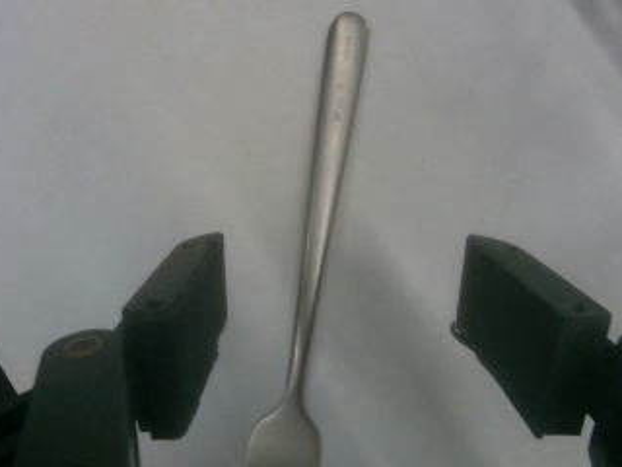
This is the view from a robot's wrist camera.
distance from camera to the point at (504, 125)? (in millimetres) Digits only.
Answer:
143
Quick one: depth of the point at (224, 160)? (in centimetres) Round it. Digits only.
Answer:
14
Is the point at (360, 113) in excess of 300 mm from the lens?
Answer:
Nope.
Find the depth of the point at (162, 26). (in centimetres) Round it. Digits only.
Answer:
14
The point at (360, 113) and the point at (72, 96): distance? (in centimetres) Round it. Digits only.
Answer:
10
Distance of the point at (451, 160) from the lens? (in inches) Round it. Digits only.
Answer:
6
